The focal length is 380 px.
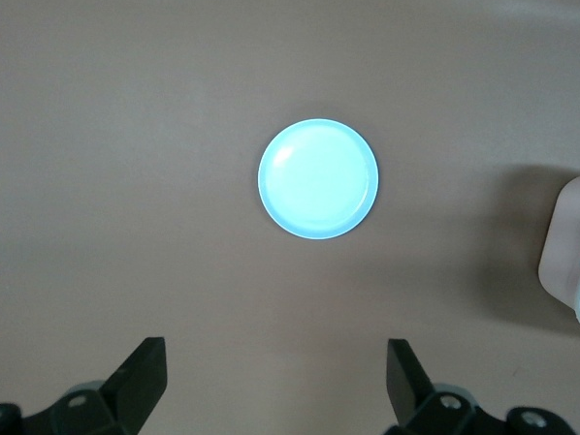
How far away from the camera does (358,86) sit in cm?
57.9

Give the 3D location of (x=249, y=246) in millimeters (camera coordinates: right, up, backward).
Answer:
(-66, -48, -623)

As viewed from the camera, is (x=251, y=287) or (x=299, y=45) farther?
(x=251, y=287)

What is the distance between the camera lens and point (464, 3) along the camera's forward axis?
21.75 inches

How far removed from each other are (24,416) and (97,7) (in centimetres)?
72.5

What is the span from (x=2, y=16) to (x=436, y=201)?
2.474ft

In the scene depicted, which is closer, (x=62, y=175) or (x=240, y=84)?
(x=240, y=84)

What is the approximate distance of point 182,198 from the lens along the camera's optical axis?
623 mm

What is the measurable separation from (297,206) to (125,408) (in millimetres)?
495

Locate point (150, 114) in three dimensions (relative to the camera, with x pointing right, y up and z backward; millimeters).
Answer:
(-225, 166, -611)

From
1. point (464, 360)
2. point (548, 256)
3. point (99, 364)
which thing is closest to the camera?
point (548, 256)

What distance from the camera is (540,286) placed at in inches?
23.24

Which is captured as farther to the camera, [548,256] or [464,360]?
[464,360]

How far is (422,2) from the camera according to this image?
557mm

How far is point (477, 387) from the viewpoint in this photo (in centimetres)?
61.9

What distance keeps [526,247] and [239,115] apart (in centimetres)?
50.3

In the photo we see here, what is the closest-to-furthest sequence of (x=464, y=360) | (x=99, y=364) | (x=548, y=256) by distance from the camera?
(x=548, y=256), (x=464, y=360), (x=99, y=364)

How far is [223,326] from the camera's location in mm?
643

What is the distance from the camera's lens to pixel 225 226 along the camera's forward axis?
623 millimetres

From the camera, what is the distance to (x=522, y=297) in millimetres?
595

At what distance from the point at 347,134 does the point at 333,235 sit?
0.524 feet

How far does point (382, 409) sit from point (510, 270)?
0.316 m

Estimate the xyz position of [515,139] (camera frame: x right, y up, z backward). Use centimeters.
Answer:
(34.9, 12.2, -56.8)
